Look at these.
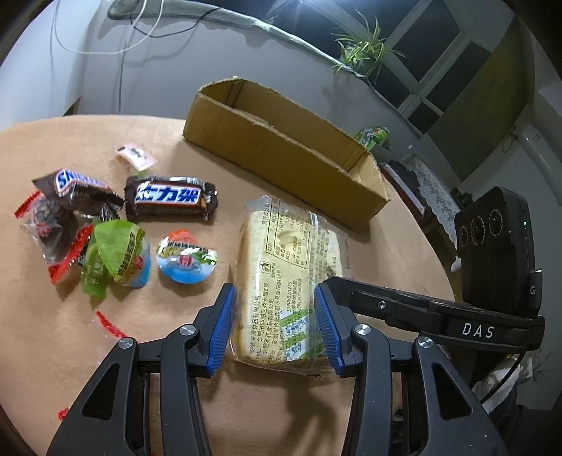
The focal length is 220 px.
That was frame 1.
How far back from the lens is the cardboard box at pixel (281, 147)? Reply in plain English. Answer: It's about 203 millimeters away.
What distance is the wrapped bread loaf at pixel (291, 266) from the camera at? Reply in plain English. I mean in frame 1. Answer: The camera is 125 millimeters from the wrapped bread loaf at pixel (291, 266).
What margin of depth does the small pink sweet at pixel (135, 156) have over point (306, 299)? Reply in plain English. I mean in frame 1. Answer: About 36 millimeters.
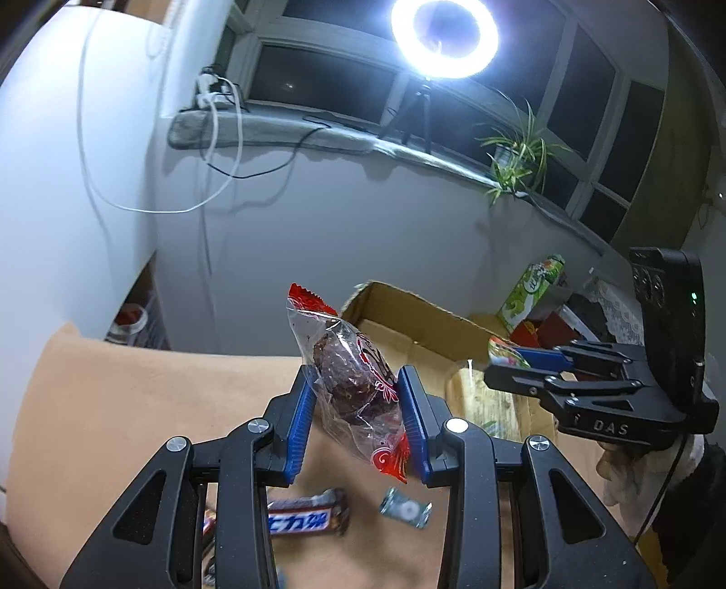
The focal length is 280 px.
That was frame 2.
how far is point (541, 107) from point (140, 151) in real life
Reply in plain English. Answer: Approximately 1907 millimeters.
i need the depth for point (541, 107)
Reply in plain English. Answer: 1096 millimeters.
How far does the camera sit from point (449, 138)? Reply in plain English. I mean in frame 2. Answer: The depth is 1226 millimeters.
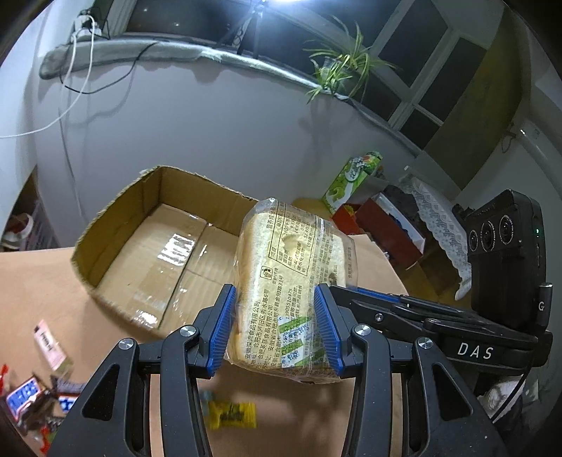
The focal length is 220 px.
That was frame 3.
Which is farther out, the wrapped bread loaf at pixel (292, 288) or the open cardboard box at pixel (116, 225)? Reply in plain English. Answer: I think the open cardboard box.
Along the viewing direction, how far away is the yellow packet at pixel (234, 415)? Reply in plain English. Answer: I'd estimate 138 millimeters.
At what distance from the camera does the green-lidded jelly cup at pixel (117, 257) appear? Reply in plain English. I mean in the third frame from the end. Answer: Roughly 97 millimeters from the viewpoint.
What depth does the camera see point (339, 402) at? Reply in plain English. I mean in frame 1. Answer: Point (339, 402) sits about 129 millimeters away.
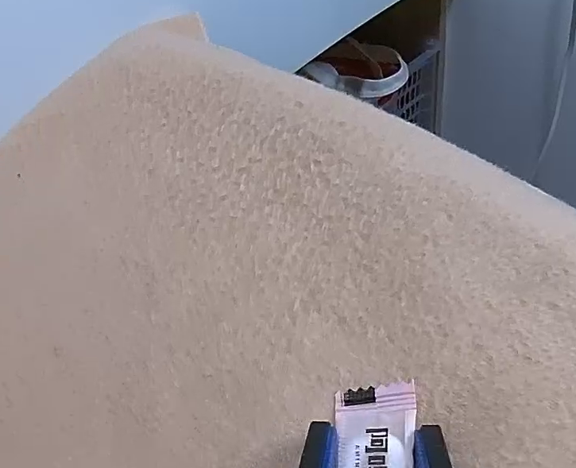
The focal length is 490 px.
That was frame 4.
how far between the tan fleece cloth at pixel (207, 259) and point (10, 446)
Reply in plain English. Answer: About 96 millimeters apart.
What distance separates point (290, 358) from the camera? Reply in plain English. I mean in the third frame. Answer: Around 103 millimeters.
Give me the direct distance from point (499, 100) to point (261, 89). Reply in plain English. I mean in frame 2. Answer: I get 1218 millimeters.
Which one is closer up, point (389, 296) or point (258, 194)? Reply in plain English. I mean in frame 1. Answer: It's point (389, 296).
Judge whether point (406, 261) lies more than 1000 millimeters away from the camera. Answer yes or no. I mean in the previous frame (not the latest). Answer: No.
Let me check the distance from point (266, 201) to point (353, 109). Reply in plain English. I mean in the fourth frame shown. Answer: approx 51 millimeters
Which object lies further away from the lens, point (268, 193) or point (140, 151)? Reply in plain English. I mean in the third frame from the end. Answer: Point (268, 193).
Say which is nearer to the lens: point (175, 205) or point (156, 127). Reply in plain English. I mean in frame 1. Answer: It looks like point (175, 205) is nearer.
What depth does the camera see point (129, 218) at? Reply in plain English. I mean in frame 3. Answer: About 199 millimeters from the camera.
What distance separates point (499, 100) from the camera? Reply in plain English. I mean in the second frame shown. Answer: About 1077 millimeters from the camera.
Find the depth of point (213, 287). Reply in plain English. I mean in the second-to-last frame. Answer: Point (213, 287) sits about 222 millimeters away.
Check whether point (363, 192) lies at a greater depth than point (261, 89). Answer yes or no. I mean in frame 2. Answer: No.
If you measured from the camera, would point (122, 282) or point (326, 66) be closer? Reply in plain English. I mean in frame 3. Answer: Point (122, 282) is nearer.
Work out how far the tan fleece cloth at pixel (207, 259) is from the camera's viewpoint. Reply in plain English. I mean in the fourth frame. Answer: Estimated at 159 millimeters.
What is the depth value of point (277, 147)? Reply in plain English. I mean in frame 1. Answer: It's about 204 millimeters away.
